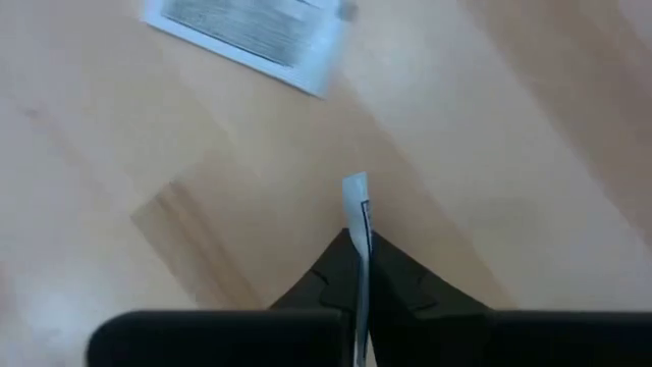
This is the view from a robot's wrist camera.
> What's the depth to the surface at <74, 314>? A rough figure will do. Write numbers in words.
Eleven centimetres.
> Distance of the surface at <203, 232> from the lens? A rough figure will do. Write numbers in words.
Eleven centimetres.
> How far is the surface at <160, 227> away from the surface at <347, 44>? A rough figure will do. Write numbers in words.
Nine centimetres.
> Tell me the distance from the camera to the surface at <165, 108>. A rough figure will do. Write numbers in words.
Eleven centimetres.
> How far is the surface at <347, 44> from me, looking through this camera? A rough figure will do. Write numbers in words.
Ten centimetres.
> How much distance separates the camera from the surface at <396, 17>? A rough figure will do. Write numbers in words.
Ten centimetres.
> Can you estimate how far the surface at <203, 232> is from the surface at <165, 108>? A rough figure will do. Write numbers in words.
Four centimetres.
